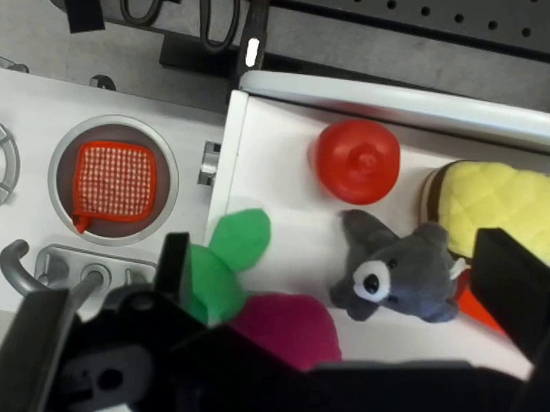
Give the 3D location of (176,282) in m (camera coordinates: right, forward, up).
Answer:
(-0.024, 0.125, -0.019)

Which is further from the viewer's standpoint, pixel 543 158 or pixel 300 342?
pixel 543 158

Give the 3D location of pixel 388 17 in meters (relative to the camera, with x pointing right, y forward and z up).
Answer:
(0.083, 0.385, 0.139)

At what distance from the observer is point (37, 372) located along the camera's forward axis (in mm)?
90

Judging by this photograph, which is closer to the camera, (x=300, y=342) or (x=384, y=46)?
(x=300, y=342)

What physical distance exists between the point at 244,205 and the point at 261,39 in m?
0.135

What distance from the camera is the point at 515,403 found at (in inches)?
3.09

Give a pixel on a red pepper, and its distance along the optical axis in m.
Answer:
(358,161), 0.230 m

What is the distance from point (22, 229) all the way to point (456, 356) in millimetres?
546

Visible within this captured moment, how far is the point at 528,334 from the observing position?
0.449 ft

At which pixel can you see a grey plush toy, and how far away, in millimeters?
(399, 276), 233 millimeters

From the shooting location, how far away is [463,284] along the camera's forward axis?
273mm

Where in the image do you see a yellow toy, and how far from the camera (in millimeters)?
[531,216], 235 millimeters

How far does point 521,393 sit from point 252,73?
0.675 feet

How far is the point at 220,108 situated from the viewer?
109.3cm

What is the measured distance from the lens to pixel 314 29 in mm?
390

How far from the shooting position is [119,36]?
1.060 metres

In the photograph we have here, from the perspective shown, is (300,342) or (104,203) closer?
(300,342)

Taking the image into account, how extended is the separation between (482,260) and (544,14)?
12.34 inches

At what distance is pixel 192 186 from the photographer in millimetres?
657
